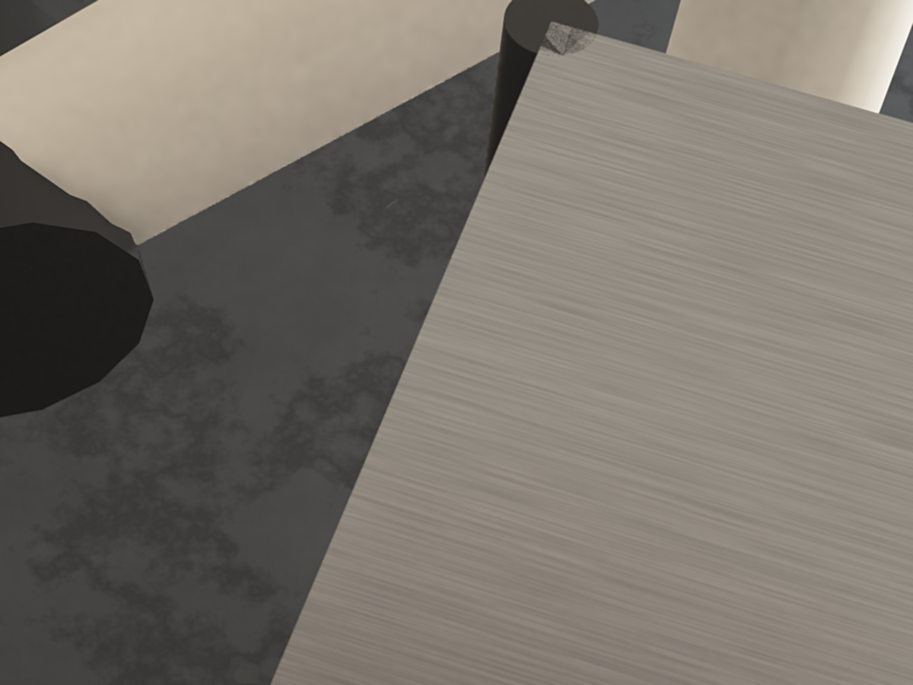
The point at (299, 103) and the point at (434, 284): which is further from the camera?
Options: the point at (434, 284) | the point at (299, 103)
the point at (434, 284)

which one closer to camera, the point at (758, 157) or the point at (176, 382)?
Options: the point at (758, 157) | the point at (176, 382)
the point at (758, 157)

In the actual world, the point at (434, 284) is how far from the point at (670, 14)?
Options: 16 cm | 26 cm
26 cm

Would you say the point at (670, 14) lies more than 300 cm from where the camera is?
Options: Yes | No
No

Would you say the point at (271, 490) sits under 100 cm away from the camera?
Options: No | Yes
No

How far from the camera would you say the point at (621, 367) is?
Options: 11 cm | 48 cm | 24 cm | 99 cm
48 cm

